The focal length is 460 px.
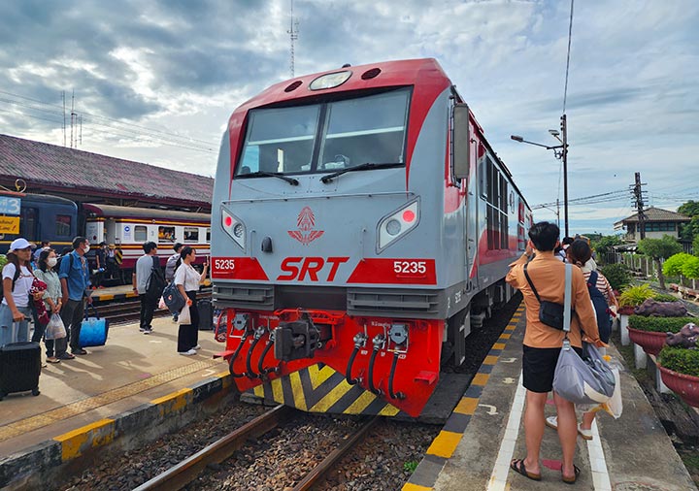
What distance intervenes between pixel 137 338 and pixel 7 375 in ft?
9.87

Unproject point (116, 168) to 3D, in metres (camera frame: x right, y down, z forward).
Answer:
(-11.05, -3.65, 21.86)

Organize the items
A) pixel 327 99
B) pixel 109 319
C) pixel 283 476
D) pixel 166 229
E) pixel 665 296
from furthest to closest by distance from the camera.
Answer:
pixel 166 229, pixel 109 319, pixel 665 296, pixel 327 99, pixel 283 476

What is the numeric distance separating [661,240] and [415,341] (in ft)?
71.7

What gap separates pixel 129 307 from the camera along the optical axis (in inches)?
472

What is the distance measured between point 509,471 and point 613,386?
91cm

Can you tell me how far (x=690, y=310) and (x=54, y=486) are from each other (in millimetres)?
12739

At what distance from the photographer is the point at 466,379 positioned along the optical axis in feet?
19.1

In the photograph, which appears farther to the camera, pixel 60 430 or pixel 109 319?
pixel 109 319

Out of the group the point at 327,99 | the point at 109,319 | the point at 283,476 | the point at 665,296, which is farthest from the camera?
the point at 109,319

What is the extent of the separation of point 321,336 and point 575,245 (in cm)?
239

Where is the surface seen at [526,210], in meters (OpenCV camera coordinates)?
(5.58, -1.12, 14.54)

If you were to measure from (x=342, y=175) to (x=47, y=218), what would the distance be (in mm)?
13914

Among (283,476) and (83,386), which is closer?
(283,476)

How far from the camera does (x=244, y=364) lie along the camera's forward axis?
4715 millimetres

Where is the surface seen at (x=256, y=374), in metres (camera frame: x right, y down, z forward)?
(-0.92, 1.28, 4.61)

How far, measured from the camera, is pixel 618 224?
60.2 meters

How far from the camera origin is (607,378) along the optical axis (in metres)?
3.08

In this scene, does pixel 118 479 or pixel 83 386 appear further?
pixel 83 386

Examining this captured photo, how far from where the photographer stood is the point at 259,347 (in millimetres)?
4668

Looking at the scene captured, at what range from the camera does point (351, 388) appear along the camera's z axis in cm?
435

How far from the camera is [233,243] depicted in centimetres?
464

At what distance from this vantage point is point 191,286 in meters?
6.80
